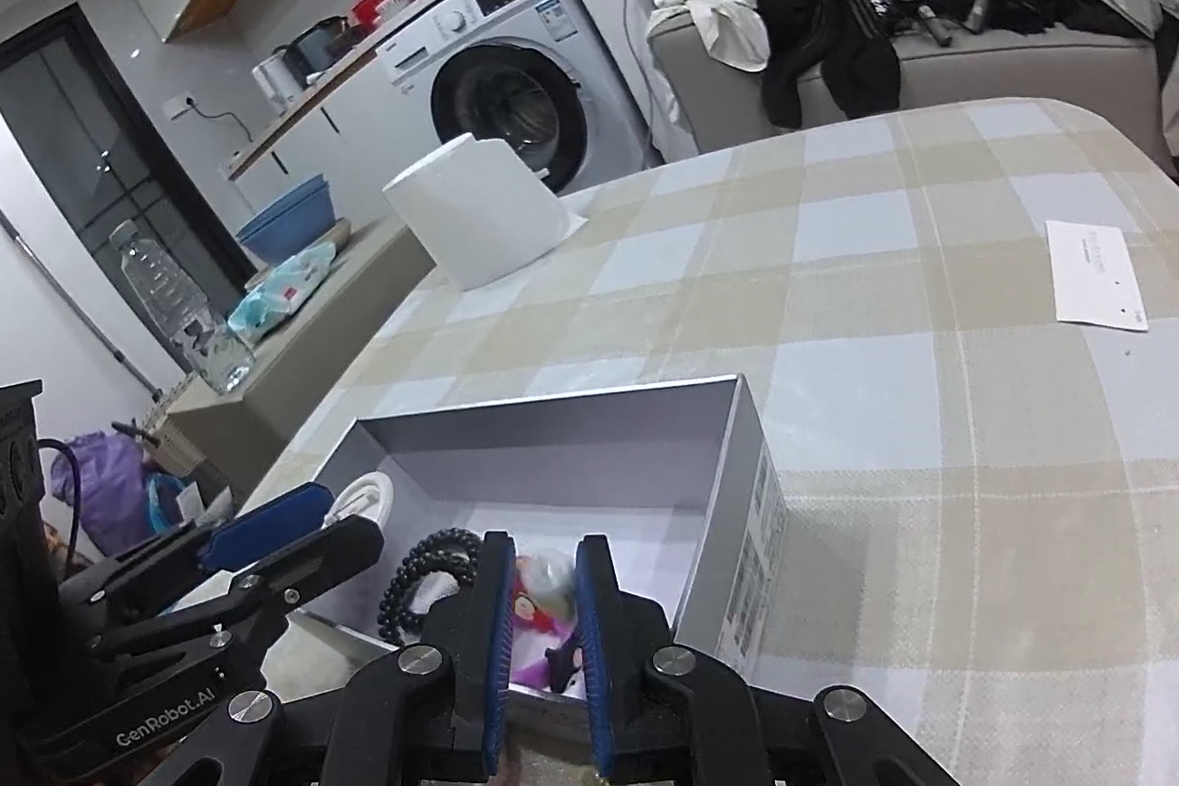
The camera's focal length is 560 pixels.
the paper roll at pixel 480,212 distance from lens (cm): 45.6
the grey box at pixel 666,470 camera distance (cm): 19.3
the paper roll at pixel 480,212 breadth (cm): 11.8
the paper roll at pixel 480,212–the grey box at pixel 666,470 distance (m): 0.338
